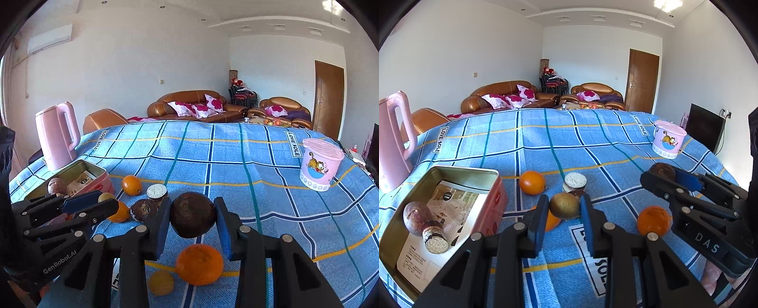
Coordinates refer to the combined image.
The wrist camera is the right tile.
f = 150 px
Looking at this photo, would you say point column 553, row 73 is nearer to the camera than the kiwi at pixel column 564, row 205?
no
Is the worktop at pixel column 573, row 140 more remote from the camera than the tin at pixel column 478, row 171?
yes
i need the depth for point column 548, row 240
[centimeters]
I'd say 14.9 cm.
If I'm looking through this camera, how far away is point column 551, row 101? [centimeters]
Point column 551, row 101 sits about 301.2 cm away.
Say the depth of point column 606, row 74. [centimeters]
About 340.3 cm from the camera.
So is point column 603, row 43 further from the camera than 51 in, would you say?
yes
